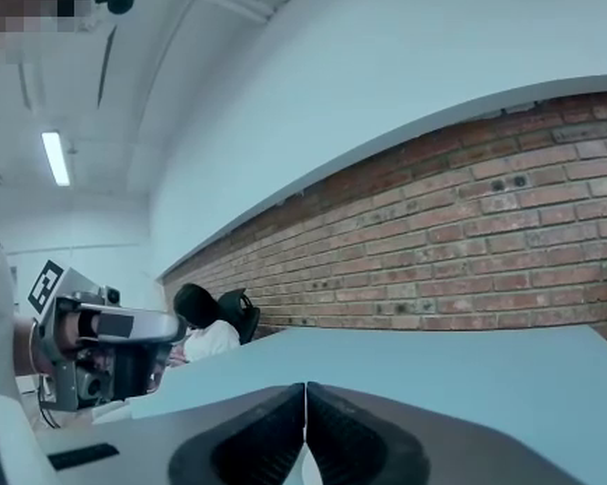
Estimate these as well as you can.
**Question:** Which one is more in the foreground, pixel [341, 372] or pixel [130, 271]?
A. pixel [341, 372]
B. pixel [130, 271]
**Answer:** A

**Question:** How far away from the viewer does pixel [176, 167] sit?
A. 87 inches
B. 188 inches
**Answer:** A

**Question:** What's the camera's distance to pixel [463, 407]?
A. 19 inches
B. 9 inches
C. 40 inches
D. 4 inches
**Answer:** B

